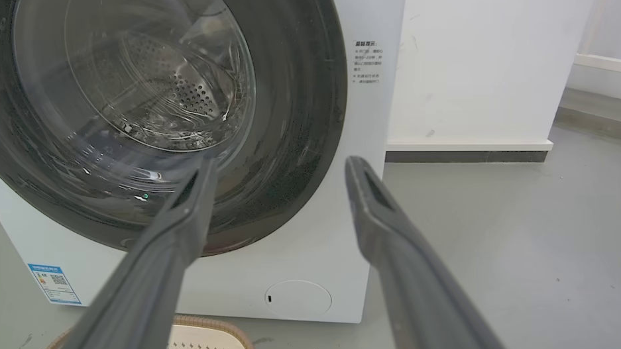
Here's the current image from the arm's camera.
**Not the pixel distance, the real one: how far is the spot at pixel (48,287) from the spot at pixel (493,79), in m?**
1.209 m

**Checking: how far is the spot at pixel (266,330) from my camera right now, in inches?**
24.7 in

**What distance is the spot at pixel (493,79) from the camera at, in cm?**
97.9 cm

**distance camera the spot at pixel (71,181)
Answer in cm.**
43.8 cm

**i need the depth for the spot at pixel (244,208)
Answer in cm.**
43.2 cm

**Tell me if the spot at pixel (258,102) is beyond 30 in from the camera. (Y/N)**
N

